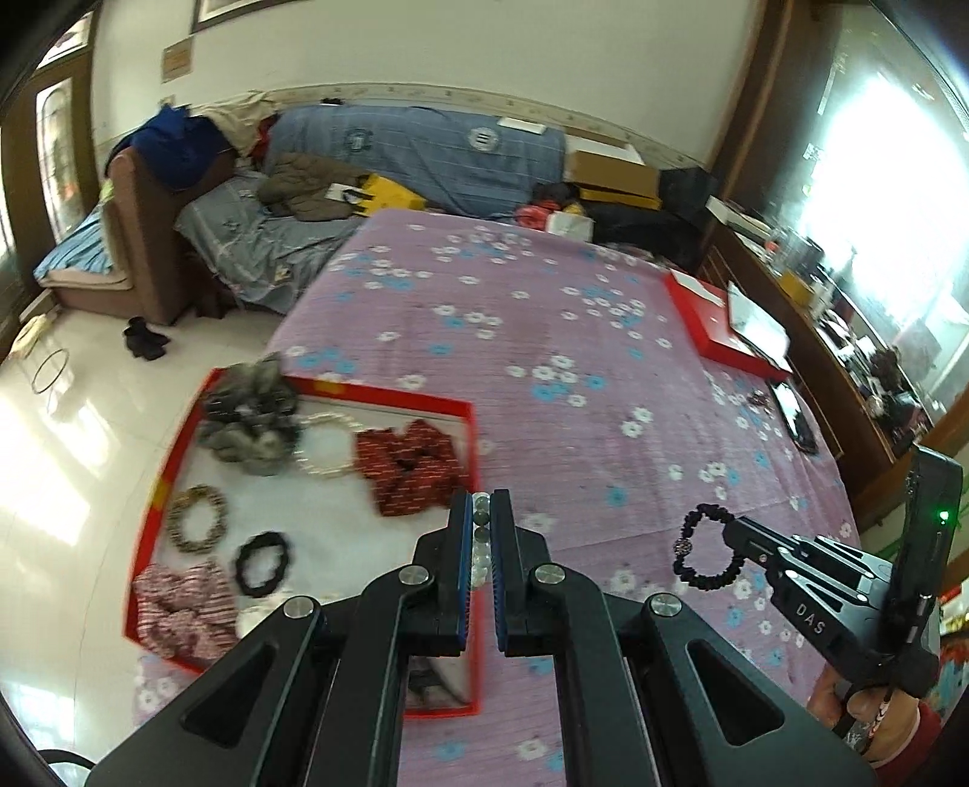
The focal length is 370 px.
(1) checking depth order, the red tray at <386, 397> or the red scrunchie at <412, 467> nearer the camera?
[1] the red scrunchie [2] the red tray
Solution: [1] the red scrunchie
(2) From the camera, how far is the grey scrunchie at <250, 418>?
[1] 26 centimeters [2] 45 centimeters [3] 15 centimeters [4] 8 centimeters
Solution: [1] 26 centimeters
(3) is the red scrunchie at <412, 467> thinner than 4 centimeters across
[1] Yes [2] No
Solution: [2] No
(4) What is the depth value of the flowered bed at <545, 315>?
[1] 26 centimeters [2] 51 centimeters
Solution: [2] 51 centimeters
